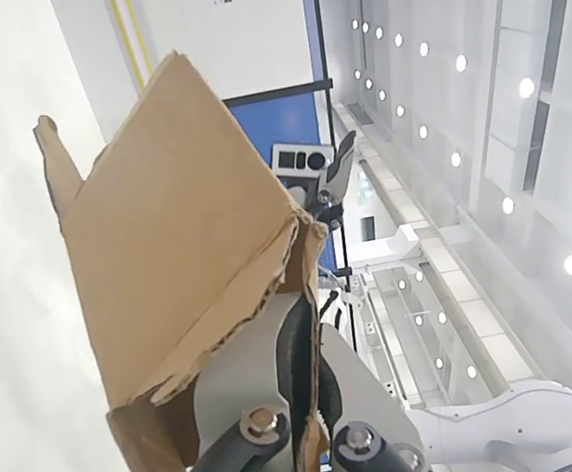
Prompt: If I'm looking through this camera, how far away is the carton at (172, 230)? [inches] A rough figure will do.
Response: 5 inches

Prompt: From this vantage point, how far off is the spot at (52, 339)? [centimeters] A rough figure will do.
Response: 35 centimeters

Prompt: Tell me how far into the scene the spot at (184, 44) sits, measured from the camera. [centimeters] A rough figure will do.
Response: 289 centimeters

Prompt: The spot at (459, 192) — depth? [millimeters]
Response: 6688 millimeters

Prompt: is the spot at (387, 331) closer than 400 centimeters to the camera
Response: nope

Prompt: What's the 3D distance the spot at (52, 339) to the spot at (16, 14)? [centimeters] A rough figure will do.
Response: 30 centimeters

